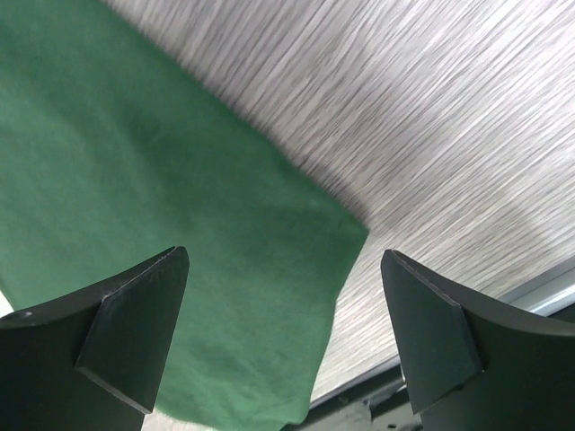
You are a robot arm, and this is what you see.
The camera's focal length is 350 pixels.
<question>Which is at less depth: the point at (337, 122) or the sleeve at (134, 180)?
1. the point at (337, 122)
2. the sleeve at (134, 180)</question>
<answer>1</answer>
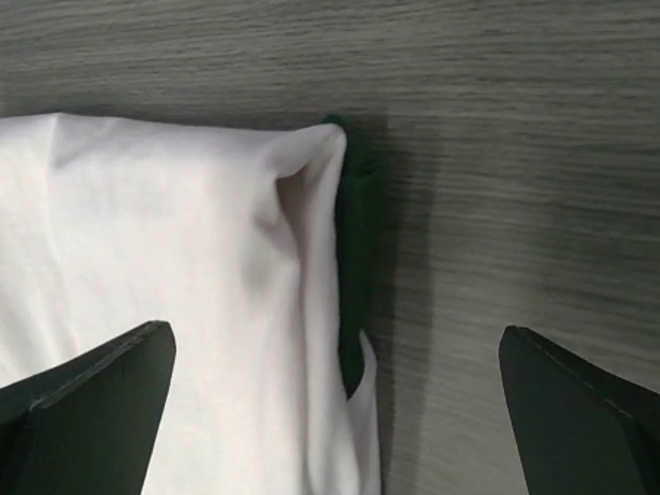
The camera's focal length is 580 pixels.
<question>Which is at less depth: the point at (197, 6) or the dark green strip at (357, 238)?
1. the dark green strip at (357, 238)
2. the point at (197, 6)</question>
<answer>1</answer>
